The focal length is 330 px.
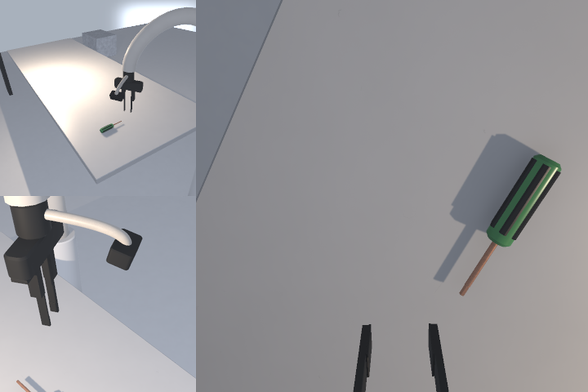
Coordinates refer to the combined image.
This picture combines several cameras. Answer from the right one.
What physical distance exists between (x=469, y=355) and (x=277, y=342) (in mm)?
187

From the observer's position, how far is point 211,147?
1072 mm

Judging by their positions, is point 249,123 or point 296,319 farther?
point 296,319

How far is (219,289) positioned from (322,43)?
23.1cm

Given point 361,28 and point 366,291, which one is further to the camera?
point 366,291

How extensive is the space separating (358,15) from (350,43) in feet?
0.06

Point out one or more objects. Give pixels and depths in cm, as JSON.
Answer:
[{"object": "screwdriver", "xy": [518, 208], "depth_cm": 25.1}]

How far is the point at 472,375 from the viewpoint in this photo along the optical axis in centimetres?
33.2

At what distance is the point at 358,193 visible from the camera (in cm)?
27.4

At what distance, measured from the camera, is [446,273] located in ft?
0.97

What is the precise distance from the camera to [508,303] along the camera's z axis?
305mm

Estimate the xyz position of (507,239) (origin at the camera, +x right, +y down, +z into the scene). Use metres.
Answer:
(0.090, 0.033, 0.260)

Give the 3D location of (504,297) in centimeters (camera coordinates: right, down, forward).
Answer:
(10.2, 9.2, 30.3)

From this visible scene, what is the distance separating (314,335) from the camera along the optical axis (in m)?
0.32

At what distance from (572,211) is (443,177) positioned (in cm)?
11.2

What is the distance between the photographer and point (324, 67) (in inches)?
9.62

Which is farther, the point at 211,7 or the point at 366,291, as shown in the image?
the point at 211,7

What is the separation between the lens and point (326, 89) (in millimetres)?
249
